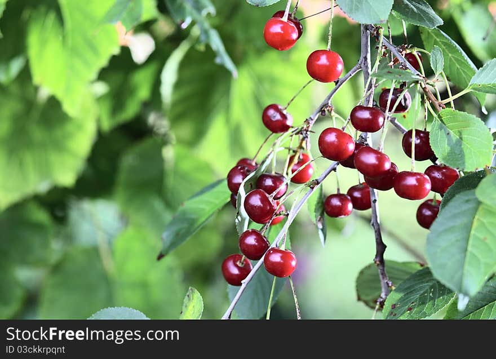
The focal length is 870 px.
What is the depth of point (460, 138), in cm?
41.6
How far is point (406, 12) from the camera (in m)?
0.432
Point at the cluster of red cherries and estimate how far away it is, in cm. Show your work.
Position in the image: (330, 150)
Edges: (222, 267), (420, 60)
Apparent size = sqrt((420 - 222)^2 + (267 - 60)^2) = 286 px
Actual size ≈ 14.5 cm
Distance = focal length * actual size / apparent size = 870 * 14.5 / 286 = 44.1 cm
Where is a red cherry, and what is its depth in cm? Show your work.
Position in the image: (371, 162)
Edges: (354, 156), (390, 168)
Apparent size = sqrt((390 - 354)^2 + (168 - 156)^2) = 38 px
Actual size ≈ 1.8 cm
Distance = focal length * actual size / apparent size = 870 * 1.8 / 38 = 41.2 cm
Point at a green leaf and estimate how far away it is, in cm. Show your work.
Position in the image: (452, 58)
Edges: (424, 27), (484, 101)
Apparent size = sqrt((484 - 424)^2 + (101 - 27)^2) = 95 px
Actual size ≈ 5.3 cm
Distance = focal length * actual size / apparent size = 870 * 5.3 / 95 = 48.5 cm
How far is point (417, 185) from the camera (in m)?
0.419
